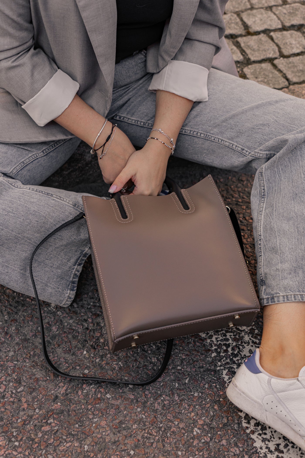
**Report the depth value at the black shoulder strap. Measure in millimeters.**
922 millimetres

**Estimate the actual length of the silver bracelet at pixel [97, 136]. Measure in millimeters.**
81 millimetres

